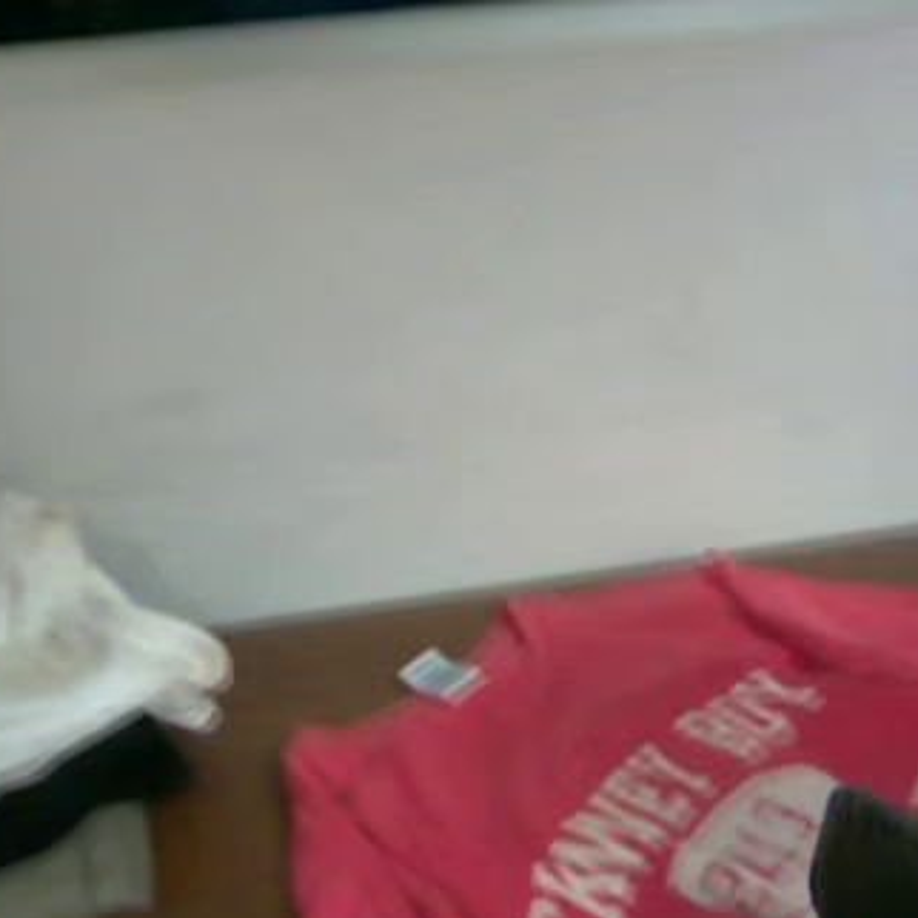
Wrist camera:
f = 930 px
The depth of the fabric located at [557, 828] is 45.4 cm.
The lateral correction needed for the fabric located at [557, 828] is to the right.
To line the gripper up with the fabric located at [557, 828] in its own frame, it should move 9.0 cm to the right and 26.6 cm down.
